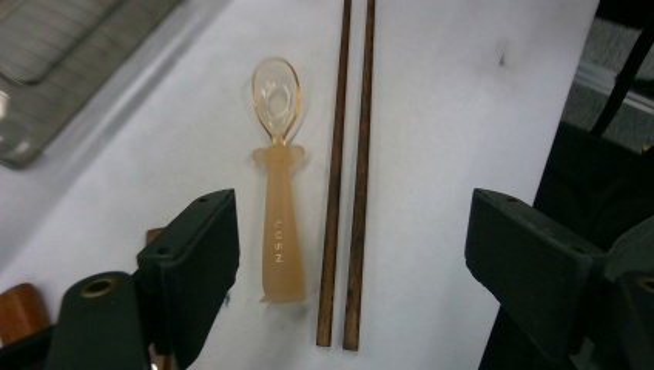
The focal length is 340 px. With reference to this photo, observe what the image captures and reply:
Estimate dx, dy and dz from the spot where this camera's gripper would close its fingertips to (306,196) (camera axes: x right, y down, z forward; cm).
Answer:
(-2.1, -0.1, 6.5)

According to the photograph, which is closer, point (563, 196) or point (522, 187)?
point (522, 187)

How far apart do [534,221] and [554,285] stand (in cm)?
1.5

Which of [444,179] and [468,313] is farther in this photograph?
[444,179]

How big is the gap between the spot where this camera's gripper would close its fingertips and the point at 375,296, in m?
0.070

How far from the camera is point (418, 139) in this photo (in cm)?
19.5

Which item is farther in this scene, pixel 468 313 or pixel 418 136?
pixel 418 136

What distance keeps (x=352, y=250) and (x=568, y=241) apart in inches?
4.34

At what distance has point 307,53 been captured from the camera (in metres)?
0.211

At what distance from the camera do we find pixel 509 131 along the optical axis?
7.88 inches

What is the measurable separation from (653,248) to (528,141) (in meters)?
0.118

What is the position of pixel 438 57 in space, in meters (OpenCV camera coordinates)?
(0.072, -0.083, 0.216)

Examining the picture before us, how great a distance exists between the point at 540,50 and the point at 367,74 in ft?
0.402

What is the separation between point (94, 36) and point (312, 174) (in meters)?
0.133

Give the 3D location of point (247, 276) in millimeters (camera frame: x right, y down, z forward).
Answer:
(-39, 45, 163)

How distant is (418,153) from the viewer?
19.1 centimetres

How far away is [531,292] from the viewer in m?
0.074

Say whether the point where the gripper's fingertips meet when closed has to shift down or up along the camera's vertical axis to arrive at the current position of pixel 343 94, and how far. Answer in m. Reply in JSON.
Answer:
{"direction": "up", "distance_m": 0.062}

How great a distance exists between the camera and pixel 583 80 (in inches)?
37.94

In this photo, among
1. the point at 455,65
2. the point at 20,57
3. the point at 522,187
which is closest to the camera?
the point at 20,57

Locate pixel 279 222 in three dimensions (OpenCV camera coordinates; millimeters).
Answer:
(-22, 18, 158)

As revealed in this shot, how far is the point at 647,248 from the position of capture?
0.724 feet

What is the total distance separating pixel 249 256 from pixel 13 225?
117 millimetres

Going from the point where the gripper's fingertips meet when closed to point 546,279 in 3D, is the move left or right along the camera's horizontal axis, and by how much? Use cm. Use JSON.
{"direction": "right", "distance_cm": 3.7}

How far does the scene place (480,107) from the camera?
0.673 feet

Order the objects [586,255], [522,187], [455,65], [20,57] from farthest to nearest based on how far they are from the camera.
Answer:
[455,65]
[522,187]
[20,57]
[586,255]

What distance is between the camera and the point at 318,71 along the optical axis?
0.207 meters
